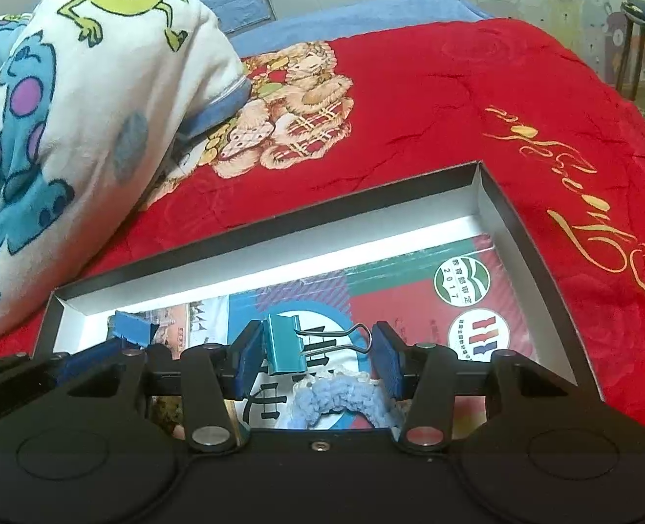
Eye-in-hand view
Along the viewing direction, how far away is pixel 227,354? around 0.101 m
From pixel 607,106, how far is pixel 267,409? around 0.382 m
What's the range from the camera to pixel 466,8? around 0.484 m
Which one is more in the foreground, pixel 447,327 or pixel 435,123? pixel 447,327
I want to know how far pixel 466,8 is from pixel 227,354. around 0.663 m
